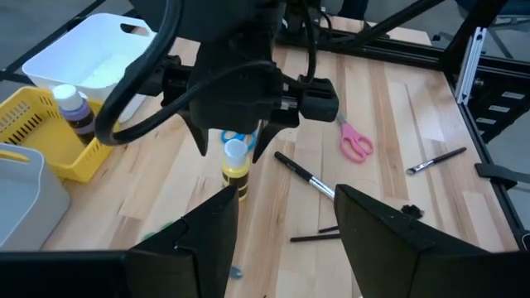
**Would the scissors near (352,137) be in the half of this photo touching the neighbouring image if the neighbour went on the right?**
yes

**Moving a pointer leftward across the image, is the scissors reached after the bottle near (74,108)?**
no

